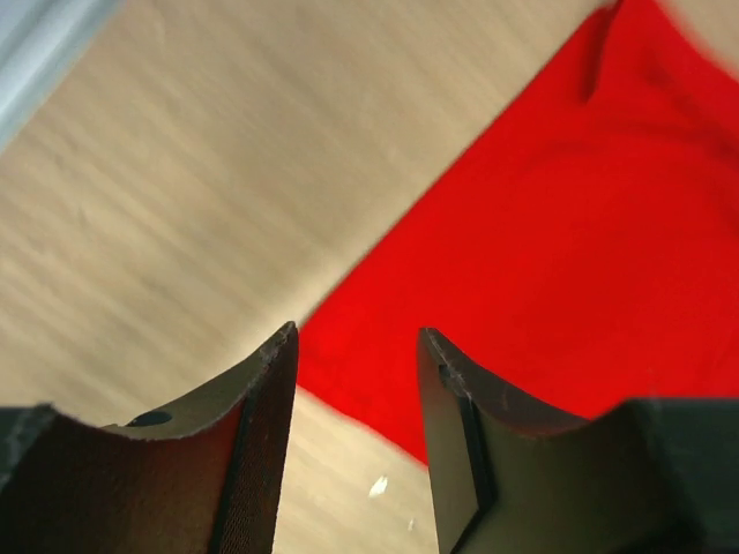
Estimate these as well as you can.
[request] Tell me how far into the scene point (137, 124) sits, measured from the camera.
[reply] 284 millimetres
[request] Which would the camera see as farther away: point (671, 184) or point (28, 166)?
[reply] point (671, 184)
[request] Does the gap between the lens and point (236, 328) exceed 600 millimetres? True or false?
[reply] false
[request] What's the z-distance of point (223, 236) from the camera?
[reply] 305 millimetres
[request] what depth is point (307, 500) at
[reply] 349 millimetres
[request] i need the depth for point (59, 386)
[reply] 307 millimetres
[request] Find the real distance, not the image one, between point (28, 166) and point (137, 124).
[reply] 74 millimetres
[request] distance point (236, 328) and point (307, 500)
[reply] 148 millimetres
